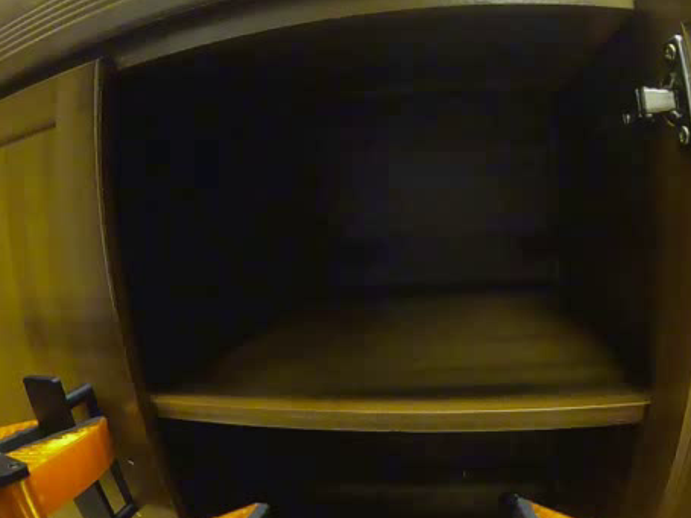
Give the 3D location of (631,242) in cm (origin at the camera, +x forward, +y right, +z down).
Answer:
(23.0, 15.3, -1.4)

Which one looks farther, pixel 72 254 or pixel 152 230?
pixel 152 230

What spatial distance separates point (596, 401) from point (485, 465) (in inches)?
17.09

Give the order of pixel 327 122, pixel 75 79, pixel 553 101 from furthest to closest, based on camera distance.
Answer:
pixel 327 122, pixel 553 101, pixel 75 79

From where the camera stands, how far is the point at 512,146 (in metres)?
0.48

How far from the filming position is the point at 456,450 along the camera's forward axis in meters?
0.58

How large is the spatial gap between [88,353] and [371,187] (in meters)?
0.36

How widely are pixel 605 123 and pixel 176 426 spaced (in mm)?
347

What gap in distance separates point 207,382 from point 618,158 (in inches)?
11.29

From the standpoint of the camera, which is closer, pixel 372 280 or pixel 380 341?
pixel 380 341

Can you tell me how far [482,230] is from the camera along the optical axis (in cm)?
51.0

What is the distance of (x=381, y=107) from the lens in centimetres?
50.8

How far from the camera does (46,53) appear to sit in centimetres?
22.1

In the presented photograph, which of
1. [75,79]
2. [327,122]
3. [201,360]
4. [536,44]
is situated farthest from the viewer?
[327,122]

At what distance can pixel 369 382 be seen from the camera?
10.24 inches

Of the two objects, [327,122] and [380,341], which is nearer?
[380,341]

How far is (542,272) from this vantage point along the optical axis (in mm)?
497

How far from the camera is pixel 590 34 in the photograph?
21.8 centimetres

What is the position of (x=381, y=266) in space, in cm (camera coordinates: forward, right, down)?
(54.2, 4.1, 0.9)

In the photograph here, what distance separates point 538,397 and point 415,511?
37.6 cm

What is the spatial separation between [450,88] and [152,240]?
35.0 cm

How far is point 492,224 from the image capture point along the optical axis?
0.51 metres

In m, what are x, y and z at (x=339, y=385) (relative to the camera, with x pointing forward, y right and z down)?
(0.262, -0.004, 0.079)
